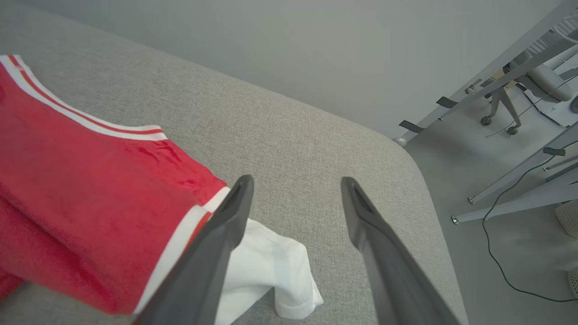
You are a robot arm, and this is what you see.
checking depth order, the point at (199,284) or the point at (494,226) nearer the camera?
the point at (199,284)
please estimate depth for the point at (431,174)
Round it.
101cm
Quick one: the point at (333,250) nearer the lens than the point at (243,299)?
no
